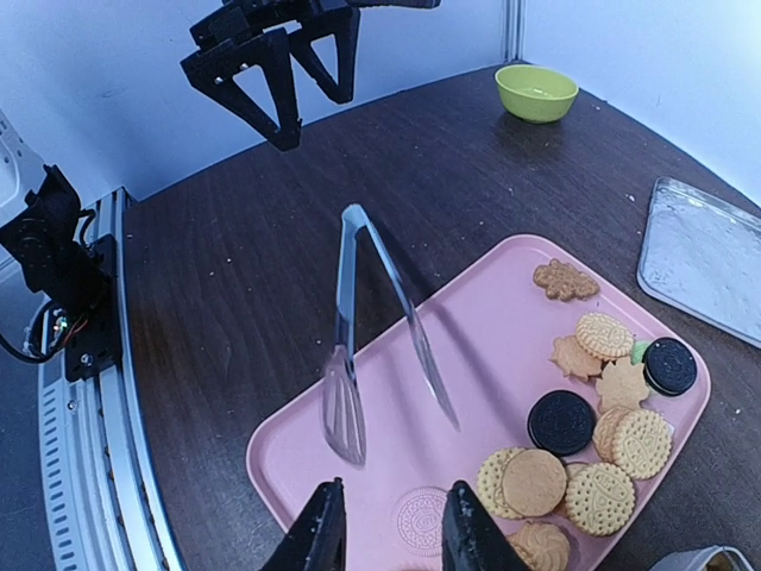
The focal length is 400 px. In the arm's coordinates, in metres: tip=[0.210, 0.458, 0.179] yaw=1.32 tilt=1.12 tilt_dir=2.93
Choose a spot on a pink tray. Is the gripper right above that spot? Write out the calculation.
Pink tray: pixel (492, 326)
Spot straight below the gripper: (417, 540)
Gap right in the image ≈ 0.064 m
Gap up in the image ≈ 0.153 m
Image right, in the arm's axes = (cos(yaw), sin(yaw)) = (cos(1.32), sin(1.32)) = (0.248, 0.969)
Image up, in the arm's axes = (-sin(yaw), cos(yaw)) = (-0.969, 0.248)
Move = gap right × image right + gap up × image up = 0.064 × (0.248, 0.969) + 0.153 × (-0.969, 0.248) = (-0.132, 0.100) m
Goal = tip + move = (0.210, 0.458) + (-0.132, 0.100) = (0.078, 0.558) m
Length of the move = √((-0.132)² + 0.100²) = 0.166 m
Lined up (within 0.02 m)? 0.166 ≥ 0.02, so no
